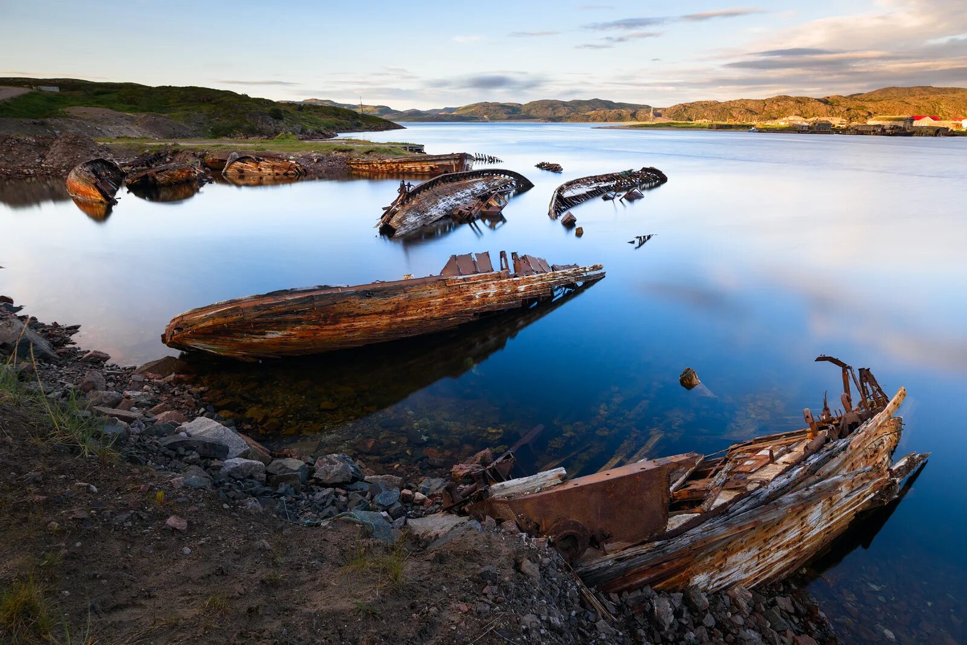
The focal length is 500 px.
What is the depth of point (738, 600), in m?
5.273
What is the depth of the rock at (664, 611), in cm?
474.2
